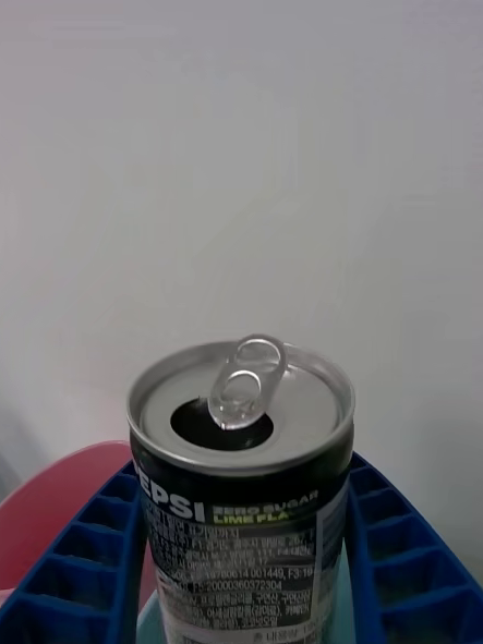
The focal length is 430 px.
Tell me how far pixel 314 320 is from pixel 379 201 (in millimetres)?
74

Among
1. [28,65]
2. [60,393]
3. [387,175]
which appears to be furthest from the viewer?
[60,393]

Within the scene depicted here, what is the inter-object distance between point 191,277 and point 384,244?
0.13 metres

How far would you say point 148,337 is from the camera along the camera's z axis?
33.4 cm

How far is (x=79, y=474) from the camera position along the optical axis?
0.44 m

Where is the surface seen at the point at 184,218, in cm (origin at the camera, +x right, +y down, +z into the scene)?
(-3.3, -6.1, 25.5)

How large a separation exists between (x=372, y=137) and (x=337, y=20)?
0.146 ft

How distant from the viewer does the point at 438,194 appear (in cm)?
17.0

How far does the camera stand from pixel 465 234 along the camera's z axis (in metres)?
0.17

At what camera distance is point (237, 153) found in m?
0.21

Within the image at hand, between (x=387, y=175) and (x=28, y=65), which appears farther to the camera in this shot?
(x=28, y=65)

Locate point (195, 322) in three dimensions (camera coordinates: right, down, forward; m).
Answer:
(-0.031, 0.000, 0.293)

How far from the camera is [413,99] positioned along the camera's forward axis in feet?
0.52

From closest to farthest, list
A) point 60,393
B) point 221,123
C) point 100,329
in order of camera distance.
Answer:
point 221,123
point 100,329
point 60,393

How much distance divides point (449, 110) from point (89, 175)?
8.67 inches

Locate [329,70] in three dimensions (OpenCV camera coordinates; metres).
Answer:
(0.035, -0.101, 0.172)

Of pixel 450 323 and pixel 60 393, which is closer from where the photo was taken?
pixel 450 323

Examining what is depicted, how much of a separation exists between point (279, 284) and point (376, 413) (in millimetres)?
89

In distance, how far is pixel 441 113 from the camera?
15.7cm

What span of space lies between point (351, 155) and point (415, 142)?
2.7 centimetres

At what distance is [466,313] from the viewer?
0.18 metres

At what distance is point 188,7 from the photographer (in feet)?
0.64
